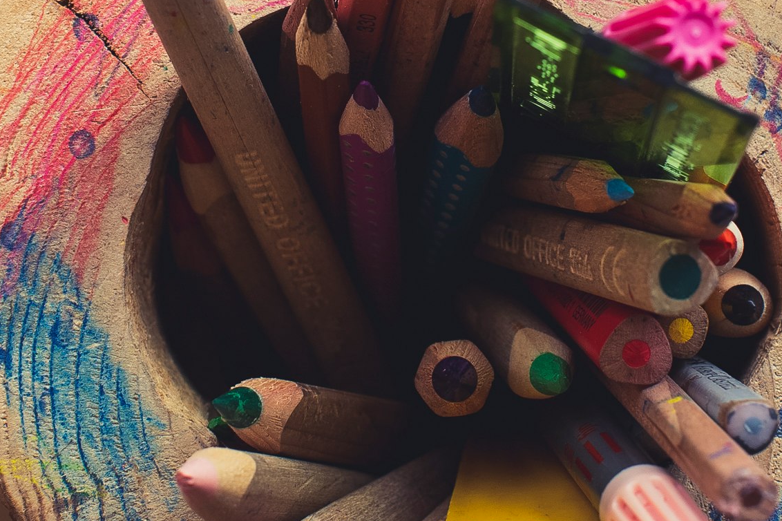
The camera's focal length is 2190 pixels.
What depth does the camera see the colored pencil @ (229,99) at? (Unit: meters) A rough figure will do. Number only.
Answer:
0.24
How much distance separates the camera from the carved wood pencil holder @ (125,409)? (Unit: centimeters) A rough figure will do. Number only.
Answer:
25
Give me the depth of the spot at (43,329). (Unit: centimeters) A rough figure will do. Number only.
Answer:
26
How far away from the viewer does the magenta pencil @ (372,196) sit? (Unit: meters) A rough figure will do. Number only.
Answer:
0.25
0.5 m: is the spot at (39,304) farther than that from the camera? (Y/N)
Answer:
N
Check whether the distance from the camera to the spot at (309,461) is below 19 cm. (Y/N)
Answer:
N
